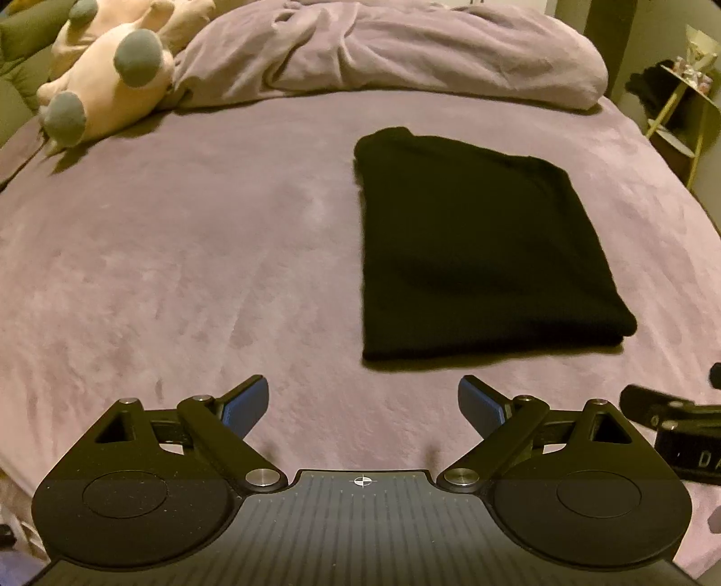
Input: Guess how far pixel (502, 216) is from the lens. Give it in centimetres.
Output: 27.2
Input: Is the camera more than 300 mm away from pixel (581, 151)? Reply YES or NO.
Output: YES
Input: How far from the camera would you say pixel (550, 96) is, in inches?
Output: 20.0
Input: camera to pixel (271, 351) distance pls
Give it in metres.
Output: 0.229
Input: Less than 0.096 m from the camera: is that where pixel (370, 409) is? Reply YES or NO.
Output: NO
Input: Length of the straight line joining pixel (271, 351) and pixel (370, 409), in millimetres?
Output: 80
